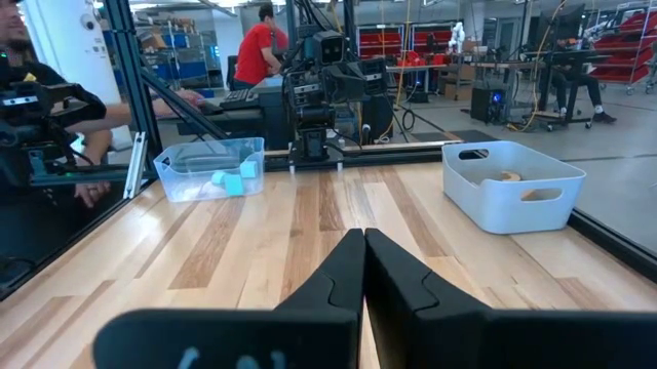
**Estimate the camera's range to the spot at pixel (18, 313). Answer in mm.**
roughly 353 millimeters

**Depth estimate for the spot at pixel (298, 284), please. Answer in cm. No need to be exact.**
roughly 38 centimeters

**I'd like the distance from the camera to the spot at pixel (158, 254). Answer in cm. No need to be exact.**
roughly 45 centimeters

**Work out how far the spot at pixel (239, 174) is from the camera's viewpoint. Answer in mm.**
roughly 614 millimeters

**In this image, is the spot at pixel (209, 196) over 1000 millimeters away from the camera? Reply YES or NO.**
NO

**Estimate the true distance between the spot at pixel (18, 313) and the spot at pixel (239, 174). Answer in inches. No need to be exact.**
roughly 14 inches

